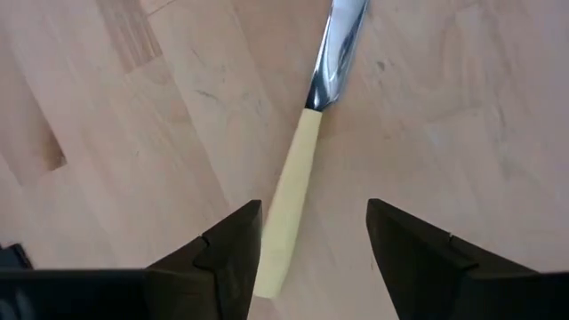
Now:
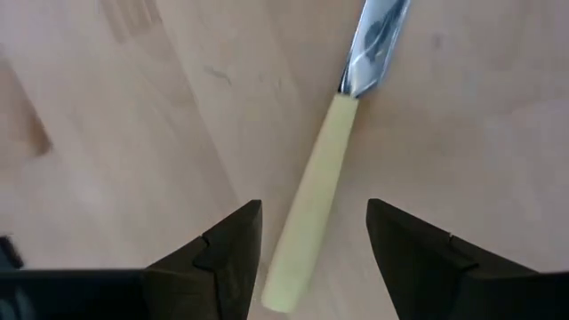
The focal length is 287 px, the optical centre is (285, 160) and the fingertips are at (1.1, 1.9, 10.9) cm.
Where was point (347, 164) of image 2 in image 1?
[315, 167]
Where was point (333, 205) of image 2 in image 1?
[305, 203]
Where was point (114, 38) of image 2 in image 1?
[122, 69]
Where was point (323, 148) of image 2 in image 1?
[294, 152]
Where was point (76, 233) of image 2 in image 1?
[84, 236]
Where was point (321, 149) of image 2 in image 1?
[293, 154]
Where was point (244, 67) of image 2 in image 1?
[229, 88]
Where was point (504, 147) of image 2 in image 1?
[444, 148]
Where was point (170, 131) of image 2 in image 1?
[168, 143]
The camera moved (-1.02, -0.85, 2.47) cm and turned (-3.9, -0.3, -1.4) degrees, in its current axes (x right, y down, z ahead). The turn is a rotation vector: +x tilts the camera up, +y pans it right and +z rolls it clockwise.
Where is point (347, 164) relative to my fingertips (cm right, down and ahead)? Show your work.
In image 1: (315, 167)
Lens distortion: small
Without the rotation = (315, 167) rotated by (3.9, 0.3, 1.4) degrees = (317, 148)
Parallax in x = 317 - 347 = -30 px
Pixels from centre = 317 - 285 = 32 px
Depth = (focal length · move right - pixels from centre · move ahead) / parallax = (287 · (-1.02) - 32 · 2.47) / (-30) = (-292.74 - 79.04) / (-30) = -371.78 / (-30) = 12.4 cm
Right of the camera = (x - centre x) · depth / focal length = (347 - 285) · 12.4 / 287 = 2.7 cm
Down from the camera = (y - centre y) · depth / focal length = (164 - 160) · 12.4 / 287 = 0.2 cm
From the fingertips = (right, down, depth) - fingertips = (2.7, 0.2, 12.4) - (1.1, 1.9, 10.9) = (1.6, -1.7, 1.5) cm
Would closing now pinch that exact spot? no
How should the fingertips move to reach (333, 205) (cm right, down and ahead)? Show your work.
In image 1: (305, 203)
Lens distortion: small
Without the rotation = (305, 203) rotated by (3.9, 0.3, 1.4) degrees = (306, 184)
Parallax in x = 306 - 333 = -27 px
Pixels from centre = 306 - 285 = 21 px
Depth = (focal length · move right - pixels from centre · move ahead) / parallax = (287 · (-1.02) - 21 · 2.47) / (-27) = (-292.74 - 51.87) / (-27) = -344.61 / (-27) = 12.8 cm
Right of the camera = (x - centre x) · depth / focal length = (333 - 285) · 12.8 / 287 = 2.1 cm
Down from the camera = (y - centre y) · depth / focal length = (205 - 160) · 12.8 / 287 = 2.0 cm
From the fingertips = (right, down, depth) - fingertips = (2.1, 2.0, 12.8) - (1.1, 1.9, 10.9) = (1.0, 0.1, 1.9) cm
Would closing now pinch that exact spot? no
